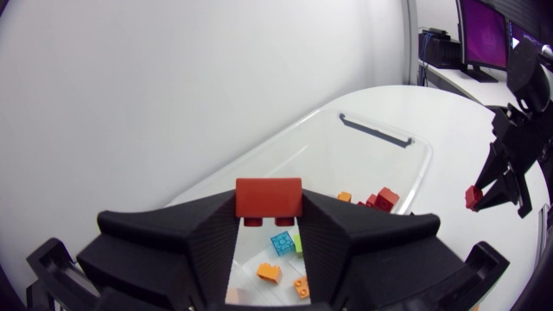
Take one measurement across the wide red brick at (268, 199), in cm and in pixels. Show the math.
Actual size ≈ 2.0 cm
Opposite edges: (268, 178), (268, 217)
Size in pixels = 217 − 178 = 39 px
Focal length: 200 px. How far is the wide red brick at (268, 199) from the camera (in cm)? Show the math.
Depth = focal length × actual size ÷ size in pixels = 200 × 2.0 ÷ 39 = 10.3 cm
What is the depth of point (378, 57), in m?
0.875
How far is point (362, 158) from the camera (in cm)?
28.5
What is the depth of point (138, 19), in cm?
27.3
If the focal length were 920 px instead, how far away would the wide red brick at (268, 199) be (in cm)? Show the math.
Depth = focal length × actual size ÷ size in pixels = 920 × 2.0 ÷ 39 = 47.2 cm
